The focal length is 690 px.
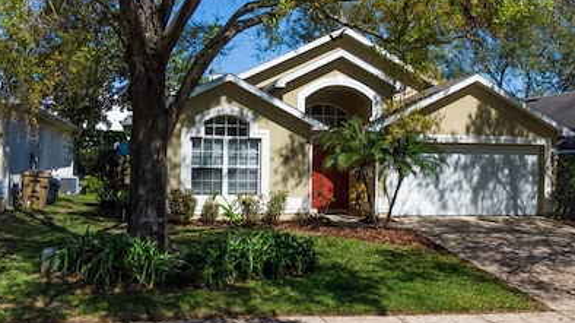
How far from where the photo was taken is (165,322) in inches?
347

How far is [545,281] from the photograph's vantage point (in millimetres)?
12120

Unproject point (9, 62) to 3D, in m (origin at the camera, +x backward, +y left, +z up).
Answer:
(-10.26, 3.99, 1.43)

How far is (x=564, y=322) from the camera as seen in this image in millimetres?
9546

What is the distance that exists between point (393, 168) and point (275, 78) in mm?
4738

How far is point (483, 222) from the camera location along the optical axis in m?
18.5

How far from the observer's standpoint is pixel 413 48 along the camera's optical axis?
34.4 ft

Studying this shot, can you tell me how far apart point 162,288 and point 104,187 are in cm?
1055

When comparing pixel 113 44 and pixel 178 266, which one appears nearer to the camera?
pixel 178 266

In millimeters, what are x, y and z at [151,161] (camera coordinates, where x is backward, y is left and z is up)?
(-11301, 2184, 3)

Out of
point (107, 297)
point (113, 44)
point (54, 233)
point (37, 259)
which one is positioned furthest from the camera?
point (113, 44)

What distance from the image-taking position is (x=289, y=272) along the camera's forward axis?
11.4m

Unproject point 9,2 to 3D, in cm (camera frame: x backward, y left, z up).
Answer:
(-977, 381, 219)

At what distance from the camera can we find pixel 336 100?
70.5 feet

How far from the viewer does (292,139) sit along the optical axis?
18.7m

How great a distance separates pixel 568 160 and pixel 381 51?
1008 cm

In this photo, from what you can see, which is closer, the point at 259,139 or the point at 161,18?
the point at 161,18

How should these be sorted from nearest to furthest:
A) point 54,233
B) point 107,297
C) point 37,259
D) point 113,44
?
1. point 107,297
2. point 37,259
3. point 54,233
4. point 113,44

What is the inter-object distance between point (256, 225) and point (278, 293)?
7129 millimetres

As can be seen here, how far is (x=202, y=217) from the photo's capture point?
1767cm

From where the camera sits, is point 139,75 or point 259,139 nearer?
point 139,75

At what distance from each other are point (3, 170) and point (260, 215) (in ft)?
22.6

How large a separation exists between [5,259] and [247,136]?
785 cm
